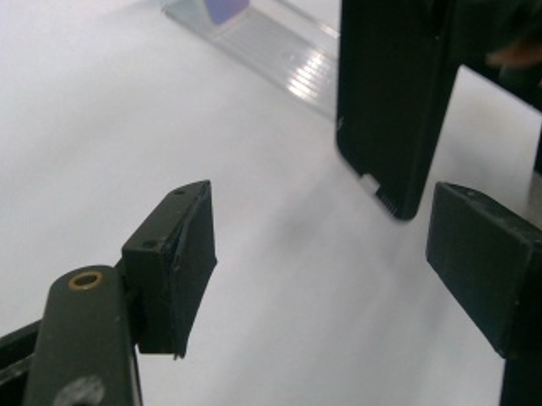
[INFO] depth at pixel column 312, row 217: 27.1 cm
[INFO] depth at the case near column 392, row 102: 17.7 cm
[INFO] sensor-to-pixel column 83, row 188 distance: 23.7 cm
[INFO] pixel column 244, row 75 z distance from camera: 33.9 cm
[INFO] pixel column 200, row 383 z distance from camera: 19.2 cm
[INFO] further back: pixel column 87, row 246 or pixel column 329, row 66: pixel column 329, row 66
